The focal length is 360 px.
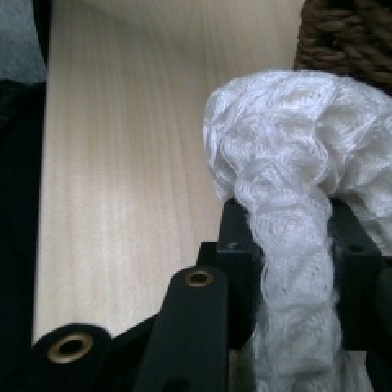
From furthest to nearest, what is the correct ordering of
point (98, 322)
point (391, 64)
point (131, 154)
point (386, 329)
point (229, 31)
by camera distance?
1. point (229, 31)
2. point (131, 154)
3. point (98, 322)
4. point (391, 64)
5. point (386, 329)

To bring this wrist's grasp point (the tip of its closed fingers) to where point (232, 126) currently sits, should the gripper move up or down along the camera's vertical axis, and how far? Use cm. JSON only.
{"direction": "up", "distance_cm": 2.4}

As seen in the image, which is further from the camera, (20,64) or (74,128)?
(20,64)

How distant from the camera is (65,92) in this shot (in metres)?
0.183

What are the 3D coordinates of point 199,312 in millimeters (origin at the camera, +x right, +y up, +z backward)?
(1, -20, -61)

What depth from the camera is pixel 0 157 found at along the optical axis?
0.222 metres

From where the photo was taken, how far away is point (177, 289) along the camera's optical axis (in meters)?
0.068

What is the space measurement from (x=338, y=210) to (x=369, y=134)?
0.020 m

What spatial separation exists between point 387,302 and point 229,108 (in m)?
0.059

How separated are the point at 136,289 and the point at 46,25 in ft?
0.561

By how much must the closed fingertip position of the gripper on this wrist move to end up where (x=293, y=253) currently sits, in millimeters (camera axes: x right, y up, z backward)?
(-5, -6, 38)

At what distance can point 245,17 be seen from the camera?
20.6cm

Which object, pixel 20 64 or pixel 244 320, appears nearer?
pixel 244 320

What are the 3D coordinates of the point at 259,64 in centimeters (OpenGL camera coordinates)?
(3.4, 7.1, -18.8)

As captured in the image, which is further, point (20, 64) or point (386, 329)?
point (20, 64)

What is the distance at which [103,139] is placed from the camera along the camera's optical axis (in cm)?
17.0

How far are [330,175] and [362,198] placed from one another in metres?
0.014

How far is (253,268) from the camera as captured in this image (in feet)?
0.245

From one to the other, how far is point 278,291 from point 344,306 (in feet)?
0.047

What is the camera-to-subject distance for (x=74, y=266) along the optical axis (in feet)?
0.470

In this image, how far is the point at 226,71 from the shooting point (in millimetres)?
187

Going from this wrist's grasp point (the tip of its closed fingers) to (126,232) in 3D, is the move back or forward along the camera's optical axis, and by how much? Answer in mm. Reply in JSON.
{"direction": "forward", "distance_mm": 39}

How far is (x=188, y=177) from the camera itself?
0.159 m

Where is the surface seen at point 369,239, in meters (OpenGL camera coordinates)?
(0.037, -0.009, -0.072)

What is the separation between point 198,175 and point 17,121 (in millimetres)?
140

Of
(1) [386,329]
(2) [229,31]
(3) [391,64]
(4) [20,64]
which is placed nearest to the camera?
(1) [386,329]

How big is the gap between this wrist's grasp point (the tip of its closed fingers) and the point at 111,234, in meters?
0.070
